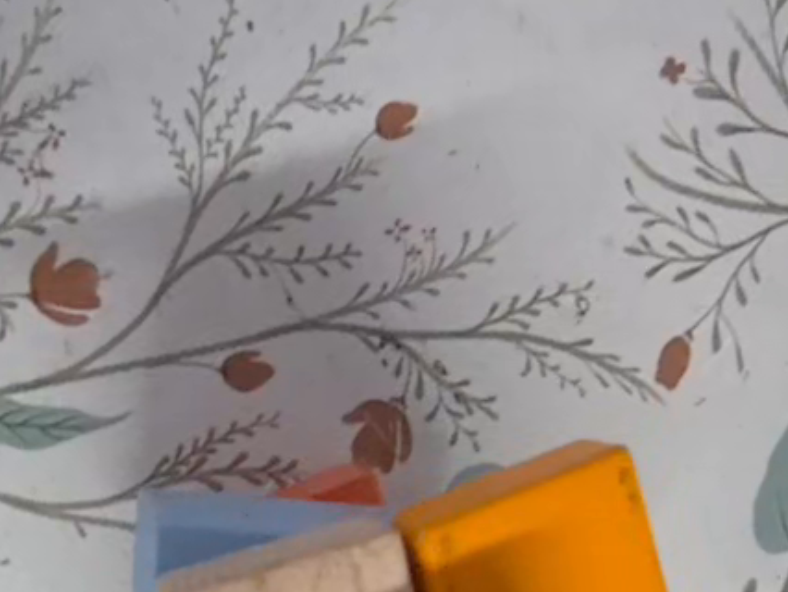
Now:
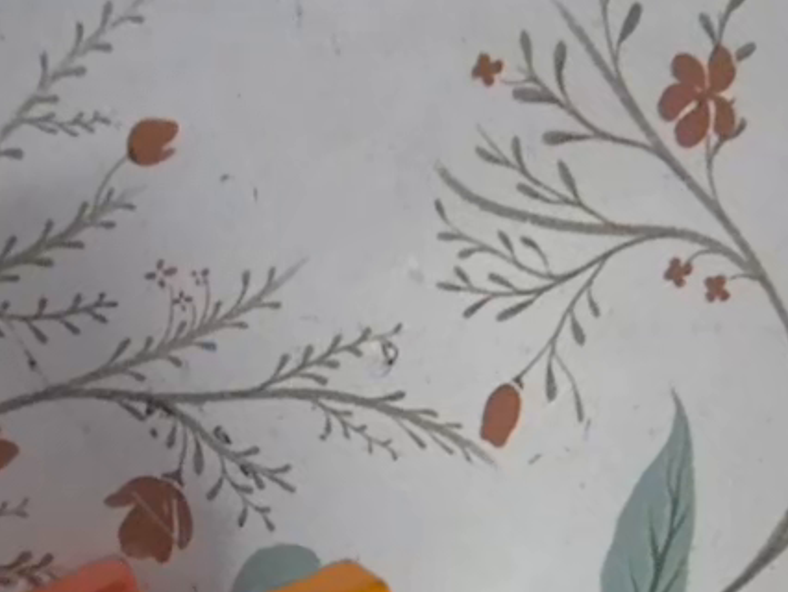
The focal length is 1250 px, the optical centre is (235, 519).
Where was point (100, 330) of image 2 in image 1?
[346, 274]
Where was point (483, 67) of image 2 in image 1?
[669, 68]
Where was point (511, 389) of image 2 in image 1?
[682, 341]
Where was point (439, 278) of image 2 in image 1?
[625, 243]
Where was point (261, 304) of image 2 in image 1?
[478, 259]
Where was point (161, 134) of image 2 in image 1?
[404, 114]
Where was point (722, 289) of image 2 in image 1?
out of view
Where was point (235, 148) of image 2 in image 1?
[463, 129]
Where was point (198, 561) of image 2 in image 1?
[416, 473]
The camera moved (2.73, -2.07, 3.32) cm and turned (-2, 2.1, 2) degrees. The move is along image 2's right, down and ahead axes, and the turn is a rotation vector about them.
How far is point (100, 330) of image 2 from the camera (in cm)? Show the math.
In image 1: (346, 274)
Lens distortion: small, but non-square pixels can throw off triangulation
Depth by eye: about 16.8 cm
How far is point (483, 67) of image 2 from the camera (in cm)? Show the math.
In image 1: (669, 68)
Lens distortion: small, but non-square pixels can throw off triangulation
Depth by eye: about 17.3 cm
